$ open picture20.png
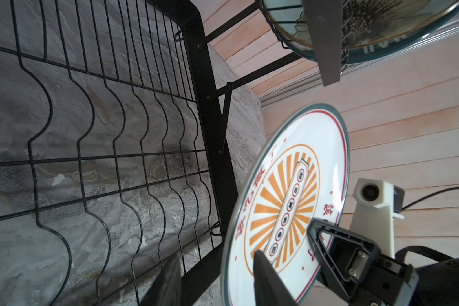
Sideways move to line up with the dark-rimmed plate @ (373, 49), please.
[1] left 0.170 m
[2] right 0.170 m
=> [2] right 0.170 m
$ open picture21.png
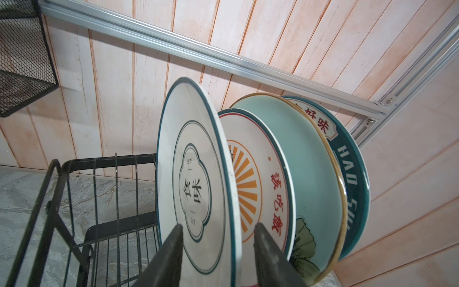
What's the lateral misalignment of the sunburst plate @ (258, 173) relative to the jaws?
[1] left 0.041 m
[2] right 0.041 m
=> [2] right 0.041 m
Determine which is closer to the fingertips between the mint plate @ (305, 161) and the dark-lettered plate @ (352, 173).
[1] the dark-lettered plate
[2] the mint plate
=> [2] the mint plate
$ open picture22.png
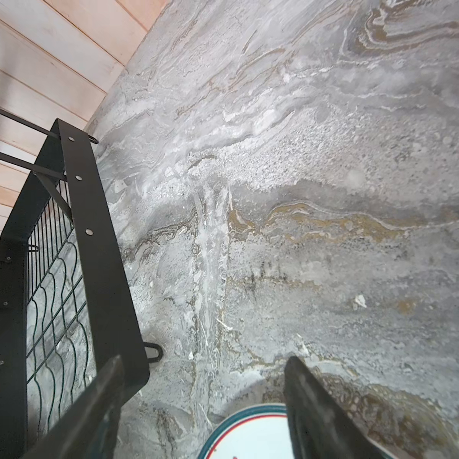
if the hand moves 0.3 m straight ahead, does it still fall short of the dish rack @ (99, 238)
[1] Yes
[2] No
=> [2] No
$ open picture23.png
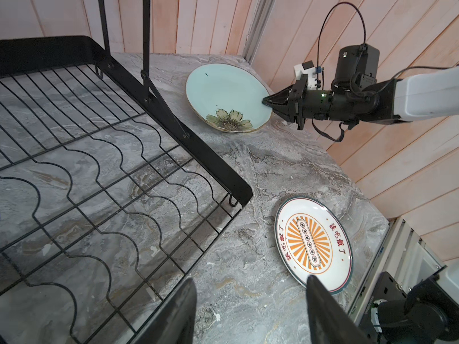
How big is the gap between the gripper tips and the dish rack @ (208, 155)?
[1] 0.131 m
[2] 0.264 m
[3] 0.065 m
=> [2] 0.264 m
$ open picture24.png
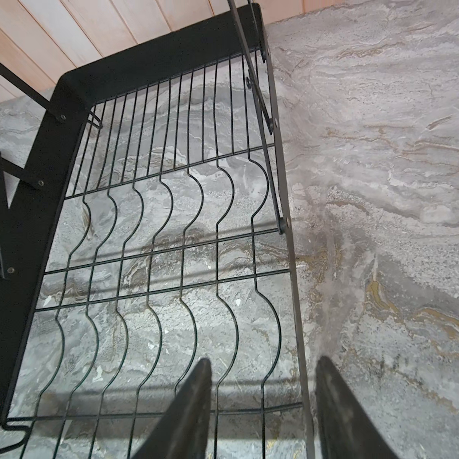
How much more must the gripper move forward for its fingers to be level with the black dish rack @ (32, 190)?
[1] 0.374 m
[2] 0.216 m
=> [2] 0.216 m
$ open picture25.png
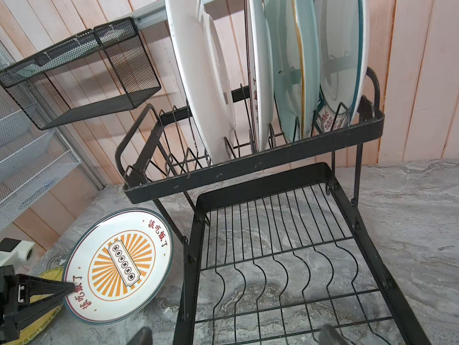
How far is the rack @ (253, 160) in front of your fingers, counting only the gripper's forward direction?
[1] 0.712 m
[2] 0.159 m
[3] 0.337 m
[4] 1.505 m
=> [2] 0.159 m
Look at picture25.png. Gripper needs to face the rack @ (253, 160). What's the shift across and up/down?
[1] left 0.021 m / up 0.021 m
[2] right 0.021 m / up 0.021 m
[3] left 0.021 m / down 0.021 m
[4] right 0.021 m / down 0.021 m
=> [2] right 0.021 m / up 0.021 m
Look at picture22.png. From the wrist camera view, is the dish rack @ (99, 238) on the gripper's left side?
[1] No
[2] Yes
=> [2] Yes
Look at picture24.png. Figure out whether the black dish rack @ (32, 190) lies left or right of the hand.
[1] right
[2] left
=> [2] left
